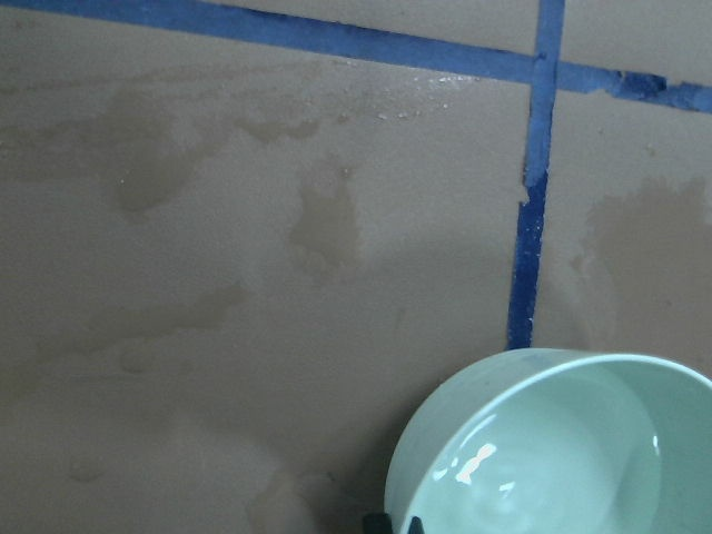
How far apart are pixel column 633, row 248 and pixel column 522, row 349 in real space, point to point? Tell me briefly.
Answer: The distance is about 61 mm.
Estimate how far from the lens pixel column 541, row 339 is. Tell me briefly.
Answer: The camera is 190 mm from pixel column 541, row 339.
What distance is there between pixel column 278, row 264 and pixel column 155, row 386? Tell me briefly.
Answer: Roughly 54 mm.
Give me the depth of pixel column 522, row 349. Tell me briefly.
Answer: Roughly 178 mm.
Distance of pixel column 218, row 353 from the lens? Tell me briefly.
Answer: 165 mm from the camera.
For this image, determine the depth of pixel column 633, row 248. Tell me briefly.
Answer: It's 194 mm away.
